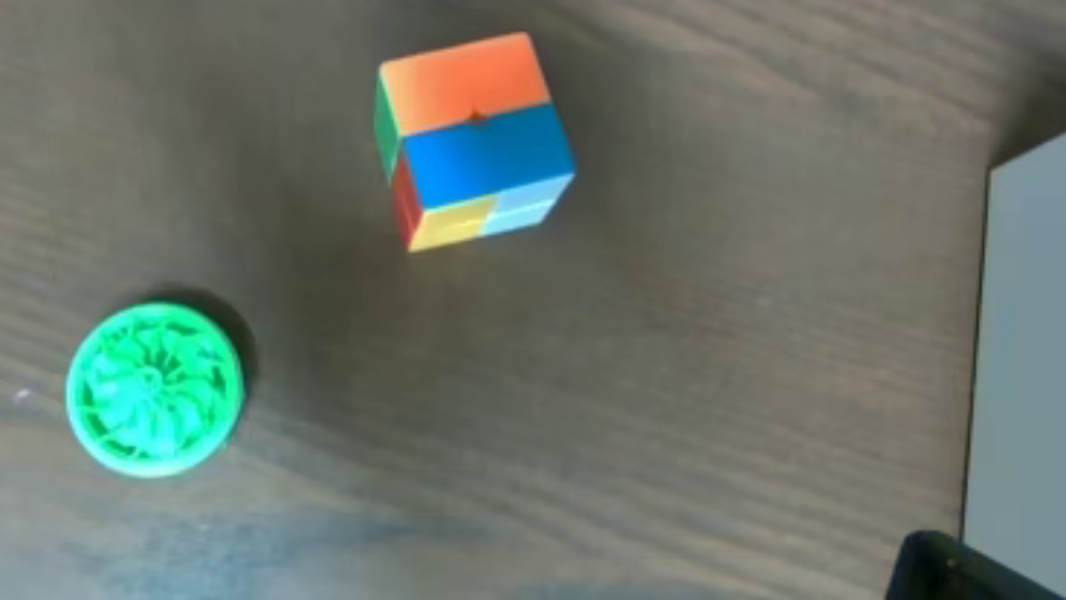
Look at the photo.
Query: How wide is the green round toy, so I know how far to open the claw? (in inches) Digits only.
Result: 2.0
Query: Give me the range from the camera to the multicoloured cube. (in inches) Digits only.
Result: 11.2
